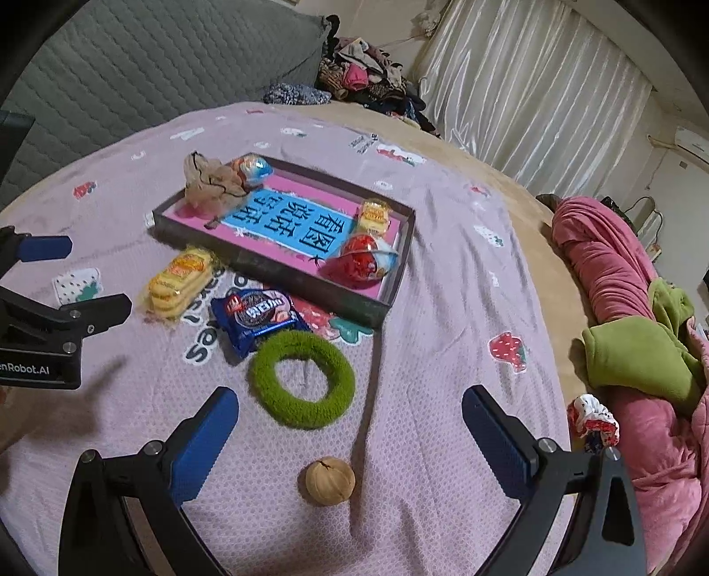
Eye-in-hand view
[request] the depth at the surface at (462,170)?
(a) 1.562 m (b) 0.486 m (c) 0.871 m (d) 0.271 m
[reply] (c)
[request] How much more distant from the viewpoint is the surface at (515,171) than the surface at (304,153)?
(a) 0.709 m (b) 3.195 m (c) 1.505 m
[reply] (c)
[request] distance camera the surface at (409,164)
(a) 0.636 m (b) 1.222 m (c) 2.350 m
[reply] (a)
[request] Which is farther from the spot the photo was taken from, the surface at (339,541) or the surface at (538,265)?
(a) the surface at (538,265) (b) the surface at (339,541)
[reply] (a)
